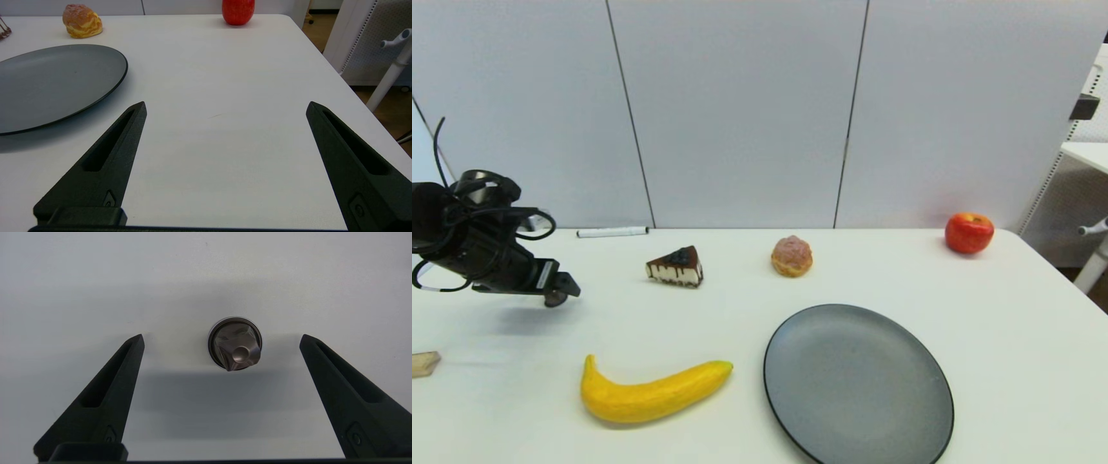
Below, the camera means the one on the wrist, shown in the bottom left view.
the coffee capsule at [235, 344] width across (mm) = 35
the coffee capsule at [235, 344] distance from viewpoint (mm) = 109
